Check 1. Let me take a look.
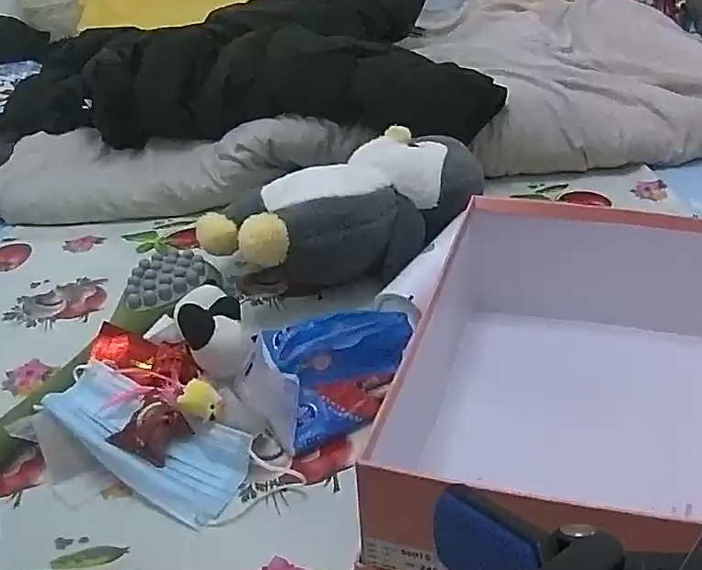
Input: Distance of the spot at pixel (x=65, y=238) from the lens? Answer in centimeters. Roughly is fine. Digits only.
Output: 84
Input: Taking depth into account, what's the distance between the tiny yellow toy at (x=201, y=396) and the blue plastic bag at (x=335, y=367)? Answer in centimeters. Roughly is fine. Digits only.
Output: 11
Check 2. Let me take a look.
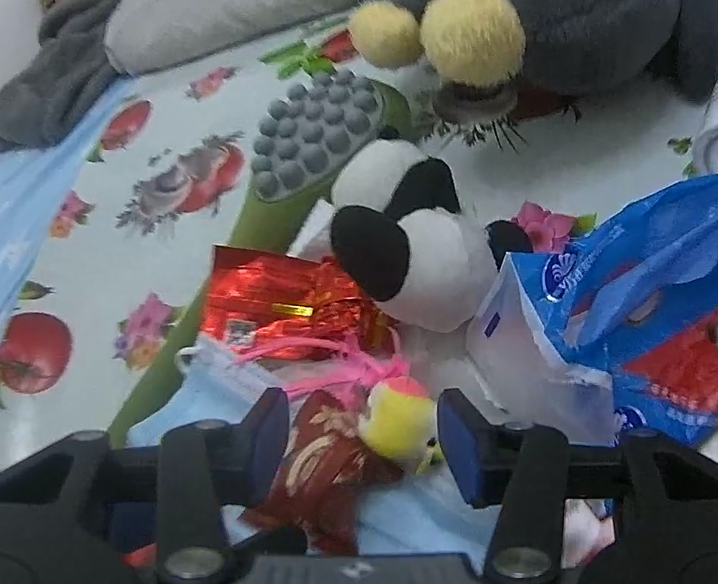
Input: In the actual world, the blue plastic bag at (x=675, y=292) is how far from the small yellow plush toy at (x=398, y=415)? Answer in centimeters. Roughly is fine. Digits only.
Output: 12
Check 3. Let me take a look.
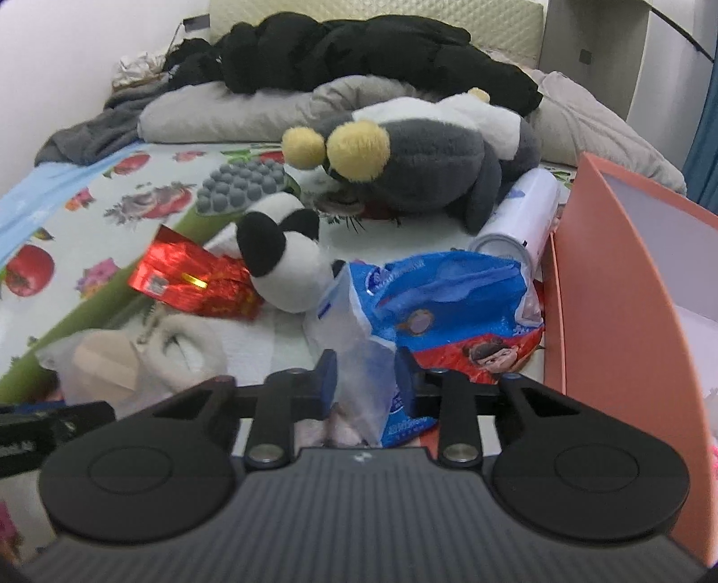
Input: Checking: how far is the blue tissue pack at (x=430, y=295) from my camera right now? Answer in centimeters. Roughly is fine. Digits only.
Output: 18
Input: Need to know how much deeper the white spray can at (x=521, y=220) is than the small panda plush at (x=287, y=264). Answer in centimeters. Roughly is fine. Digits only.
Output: 6
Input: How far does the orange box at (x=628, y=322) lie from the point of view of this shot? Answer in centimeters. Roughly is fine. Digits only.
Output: 11
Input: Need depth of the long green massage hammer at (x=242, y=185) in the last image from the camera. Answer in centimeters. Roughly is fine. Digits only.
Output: 28
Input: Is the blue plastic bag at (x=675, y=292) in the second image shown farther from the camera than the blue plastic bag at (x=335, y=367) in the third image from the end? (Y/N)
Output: N
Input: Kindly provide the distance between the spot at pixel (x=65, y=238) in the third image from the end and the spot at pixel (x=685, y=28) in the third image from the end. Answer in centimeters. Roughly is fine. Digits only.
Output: 188
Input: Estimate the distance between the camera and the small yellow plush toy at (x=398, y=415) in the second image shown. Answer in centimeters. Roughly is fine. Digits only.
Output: 20
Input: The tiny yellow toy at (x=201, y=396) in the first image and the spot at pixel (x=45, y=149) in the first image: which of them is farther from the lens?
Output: spot at pixel (x=45, y=149) in the first image
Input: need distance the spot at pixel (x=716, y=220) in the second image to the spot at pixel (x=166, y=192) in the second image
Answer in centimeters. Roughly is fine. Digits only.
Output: 39
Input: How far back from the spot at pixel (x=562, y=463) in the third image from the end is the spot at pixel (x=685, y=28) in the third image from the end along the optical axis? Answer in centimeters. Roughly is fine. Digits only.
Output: 134
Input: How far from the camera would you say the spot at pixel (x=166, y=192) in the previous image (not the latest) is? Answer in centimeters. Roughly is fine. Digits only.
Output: 43
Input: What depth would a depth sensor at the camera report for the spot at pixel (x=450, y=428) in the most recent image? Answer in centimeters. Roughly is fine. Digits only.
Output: 7
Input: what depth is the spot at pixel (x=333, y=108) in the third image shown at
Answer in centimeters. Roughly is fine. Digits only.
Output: 46
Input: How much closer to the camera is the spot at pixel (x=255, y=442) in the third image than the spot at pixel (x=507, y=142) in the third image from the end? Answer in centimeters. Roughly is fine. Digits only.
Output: 81
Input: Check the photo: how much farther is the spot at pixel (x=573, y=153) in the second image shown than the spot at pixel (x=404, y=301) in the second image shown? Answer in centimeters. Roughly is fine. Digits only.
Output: 6
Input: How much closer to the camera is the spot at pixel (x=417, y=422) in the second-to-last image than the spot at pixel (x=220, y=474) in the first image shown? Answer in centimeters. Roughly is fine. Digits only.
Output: 29
